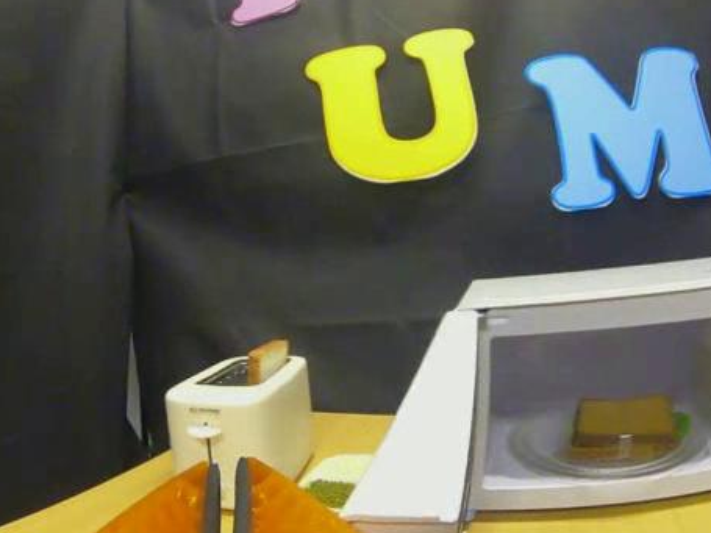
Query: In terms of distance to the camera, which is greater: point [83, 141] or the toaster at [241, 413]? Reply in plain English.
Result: Of point [83, 141] and the toaster at [241, 413], the one farther from the camera is point [83, 141].
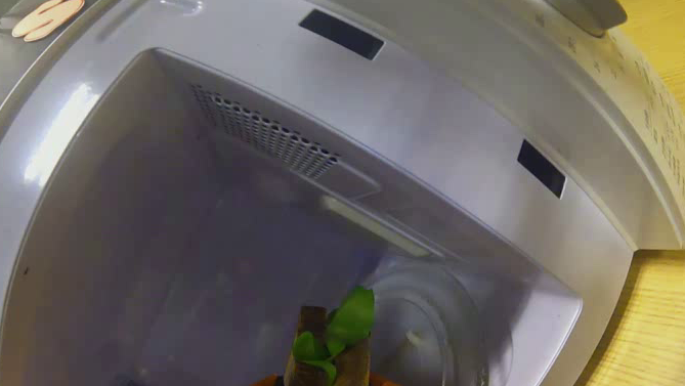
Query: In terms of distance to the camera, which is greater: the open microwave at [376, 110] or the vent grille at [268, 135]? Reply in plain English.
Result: Of the open microwave at [376, 110] and the vent grille at [268, 135], the one farther from the camera is the vent grille.
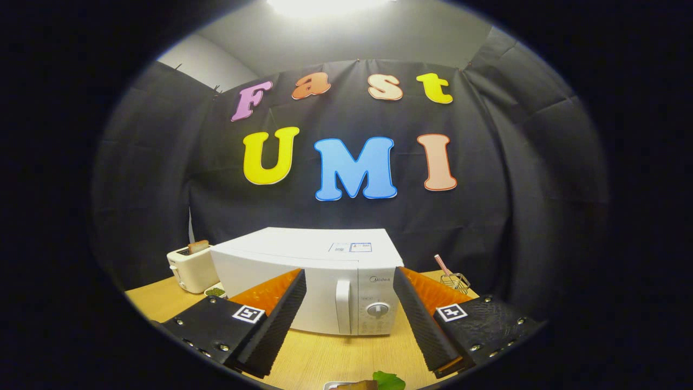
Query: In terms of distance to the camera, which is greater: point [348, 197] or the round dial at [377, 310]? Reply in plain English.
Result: Of point [348, 197] and the round dial at [377, 310], the one farther from the camera is point [348, 197].
